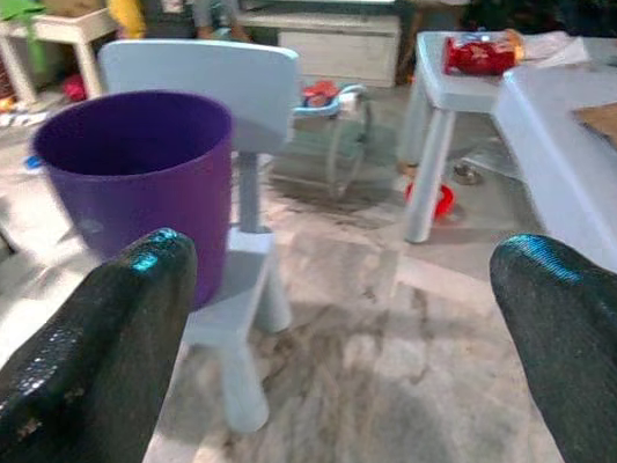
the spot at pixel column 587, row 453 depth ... 0.073 metres.
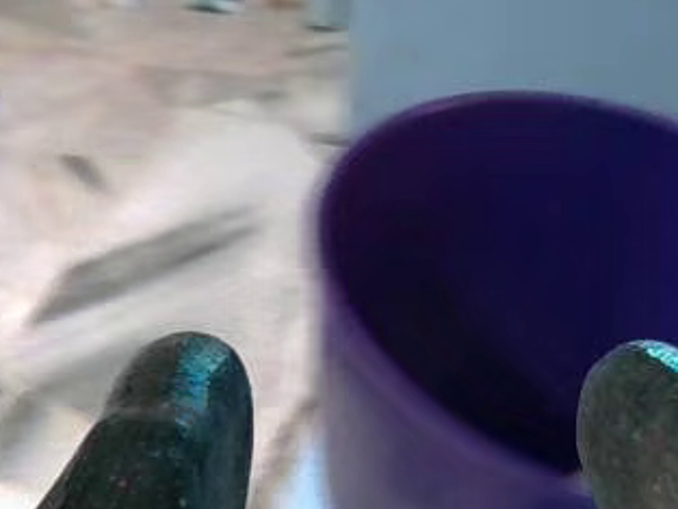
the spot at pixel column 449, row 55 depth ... 0.597 metres.
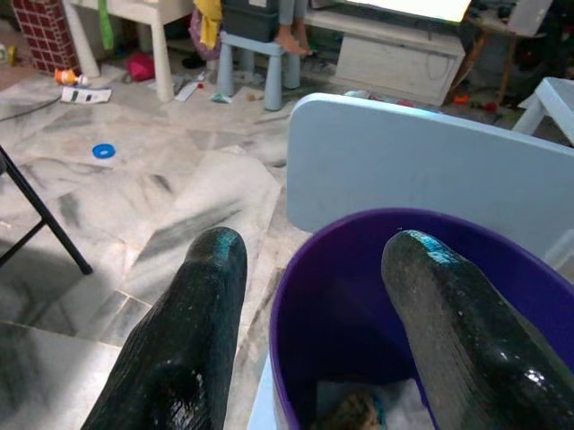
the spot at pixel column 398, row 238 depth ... 0.101 metres.
